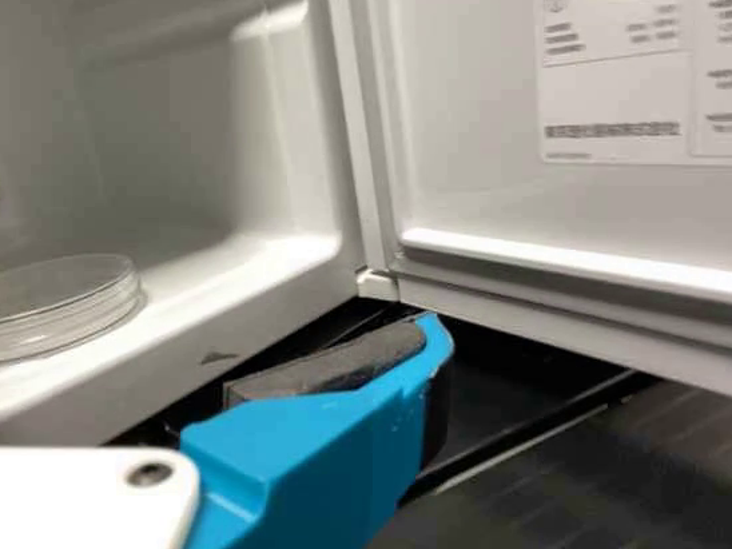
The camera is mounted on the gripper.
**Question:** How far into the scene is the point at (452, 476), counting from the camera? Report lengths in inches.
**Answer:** 10.7 inches

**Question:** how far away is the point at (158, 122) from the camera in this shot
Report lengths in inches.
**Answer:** 17.9 inches

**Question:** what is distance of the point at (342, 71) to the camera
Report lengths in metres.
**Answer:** 0.334 metres

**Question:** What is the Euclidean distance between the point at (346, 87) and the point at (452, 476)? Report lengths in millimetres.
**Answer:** 212 millimetres

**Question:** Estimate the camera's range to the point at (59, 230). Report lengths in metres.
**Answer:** 0.503 metres

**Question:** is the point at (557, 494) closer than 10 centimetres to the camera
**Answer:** no

